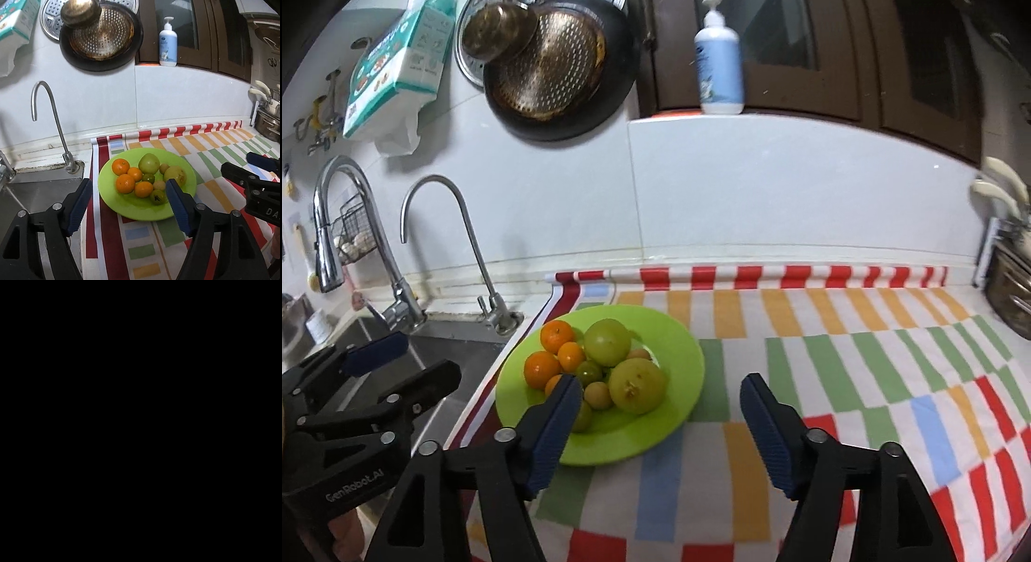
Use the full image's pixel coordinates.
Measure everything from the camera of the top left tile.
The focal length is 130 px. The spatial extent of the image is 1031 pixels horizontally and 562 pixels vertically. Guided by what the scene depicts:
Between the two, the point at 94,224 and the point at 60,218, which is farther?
the point at 94,224

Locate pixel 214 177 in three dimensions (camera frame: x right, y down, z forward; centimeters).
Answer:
(19.7, 9.4, 29.5)

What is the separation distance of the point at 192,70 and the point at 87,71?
34.6 centimetres

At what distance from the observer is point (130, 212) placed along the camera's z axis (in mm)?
209

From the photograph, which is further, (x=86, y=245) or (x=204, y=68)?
(x=204, y=68)

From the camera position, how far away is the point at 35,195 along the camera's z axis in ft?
0.833

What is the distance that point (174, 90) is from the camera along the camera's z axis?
1.364 ft

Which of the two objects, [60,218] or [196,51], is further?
[196,51]

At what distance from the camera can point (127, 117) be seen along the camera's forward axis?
1.382ft

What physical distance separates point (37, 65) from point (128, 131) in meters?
0.365

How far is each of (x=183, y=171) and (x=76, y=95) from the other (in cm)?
34.7

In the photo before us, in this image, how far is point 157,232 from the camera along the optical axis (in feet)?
0.611

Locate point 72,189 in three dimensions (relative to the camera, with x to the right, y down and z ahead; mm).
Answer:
(-172, 127, 288)

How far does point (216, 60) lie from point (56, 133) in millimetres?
729

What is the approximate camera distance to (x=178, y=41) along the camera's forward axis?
400mm

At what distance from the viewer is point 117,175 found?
11.60 inches

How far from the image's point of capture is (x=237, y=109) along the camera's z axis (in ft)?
1.772
